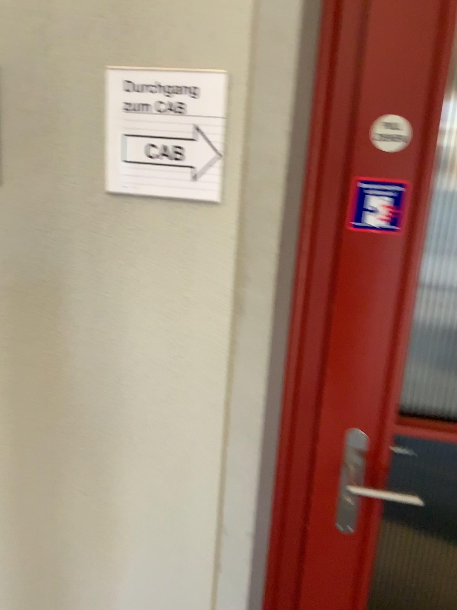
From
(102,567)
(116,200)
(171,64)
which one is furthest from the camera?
(102,567)

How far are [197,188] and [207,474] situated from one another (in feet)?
1.85

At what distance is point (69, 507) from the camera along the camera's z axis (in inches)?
44.0

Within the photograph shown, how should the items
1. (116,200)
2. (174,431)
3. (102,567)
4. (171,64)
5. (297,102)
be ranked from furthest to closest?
(102,567) → (174,431) → (116,200) → (171,64) → (297,102)

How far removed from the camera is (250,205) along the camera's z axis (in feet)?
2.79

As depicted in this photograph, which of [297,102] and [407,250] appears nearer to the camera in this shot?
[297,102]

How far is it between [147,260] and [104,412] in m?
0.34

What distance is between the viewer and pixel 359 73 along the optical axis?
842 millimetres

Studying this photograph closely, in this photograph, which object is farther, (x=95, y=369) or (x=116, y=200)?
(x=95, y=369)

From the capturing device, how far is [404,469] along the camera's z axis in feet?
3.08

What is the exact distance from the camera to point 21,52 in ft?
2.97

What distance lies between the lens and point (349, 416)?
0.99 metres

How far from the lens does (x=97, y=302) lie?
986mm

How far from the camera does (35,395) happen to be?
1066 mm

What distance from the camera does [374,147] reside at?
34.1 inches

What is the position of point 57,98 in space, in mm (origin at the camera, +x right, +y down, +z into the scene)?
(-307, -360, 909)

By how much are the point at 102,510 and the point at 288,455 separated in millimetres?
425

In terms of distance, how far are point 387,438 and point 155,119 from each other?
2.38ft

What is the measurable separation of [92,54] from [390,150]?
1.77ft

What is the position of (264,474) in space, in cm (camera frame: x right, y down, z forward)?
(7, 35, 100)

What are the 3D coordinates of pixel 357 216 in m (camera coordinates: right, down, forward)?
(0.23, -0.14, 0.90)

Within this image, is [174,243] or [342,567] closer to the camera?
[174,243]

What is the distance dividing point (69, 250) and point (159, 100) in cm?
33
